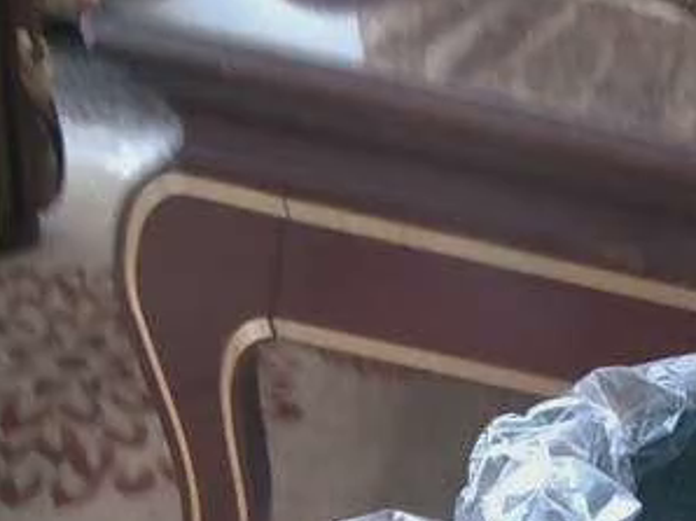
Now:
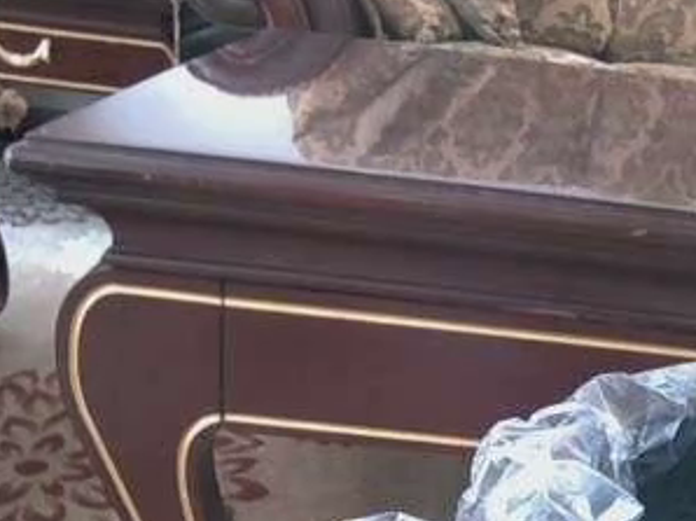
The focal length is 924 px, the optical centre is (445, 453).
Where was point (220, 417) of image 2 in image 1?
[270, 328]
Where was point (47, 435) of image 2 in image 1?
[90, 334]
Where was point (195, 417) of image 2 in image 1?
[244, 323]
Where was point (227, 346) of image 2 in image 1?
[284, 259]
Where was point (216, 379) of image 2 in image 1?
[269, 288]
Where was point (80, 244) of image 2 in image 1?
[138, 148]
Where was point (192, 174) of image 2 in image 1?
[273, 71]
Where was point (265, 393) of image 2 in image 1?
[318, 308]
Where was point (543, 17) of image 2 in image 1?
out of view
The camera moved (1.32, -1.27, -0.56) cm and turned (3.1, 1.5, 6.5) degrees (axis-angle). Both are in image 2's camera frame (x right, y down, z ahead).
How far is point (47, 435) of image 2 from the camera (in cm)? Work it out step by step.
Match in image 1: (90, 334)
Lens distortion: small
With the camera's turn undone = (90, 334) rotated by (-3.1, -1.5, -6.5) degrees = (55, 426)
Shift in y = 426 − 435 = -9 px, too small to triangulate
Estimated depth ≈ 121.0 cm
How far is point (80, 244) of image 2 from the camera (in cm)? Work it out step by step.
Match in image 1: (138, 148)
Lens distortion: small
With the camera's turn undone = (138, 148) rotated by (-3.1, -1.5, -6.5) degrees = (86, 237)
Shift in y = 237 − 244 = -7 px, too small to triangulate
Estimated depth ≈ 180.0 cm
